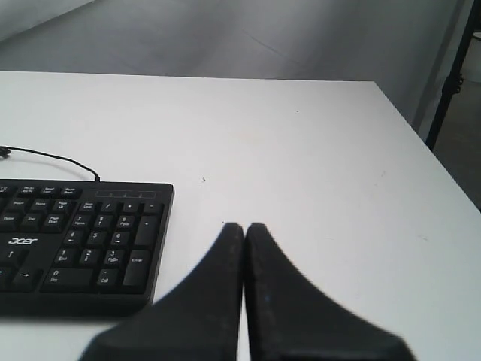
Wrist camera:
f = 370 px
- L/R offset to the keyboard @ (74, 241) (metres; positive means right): -0.14
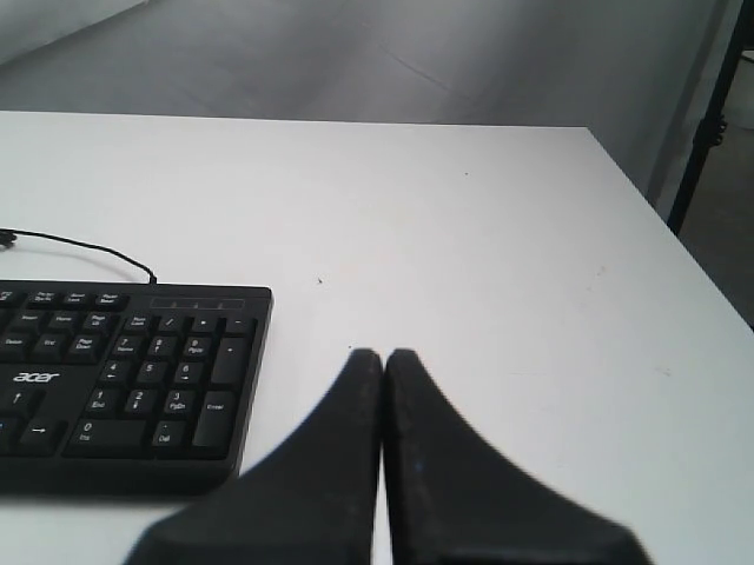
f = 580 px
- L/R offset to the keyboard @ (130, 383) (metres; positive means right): -0.13
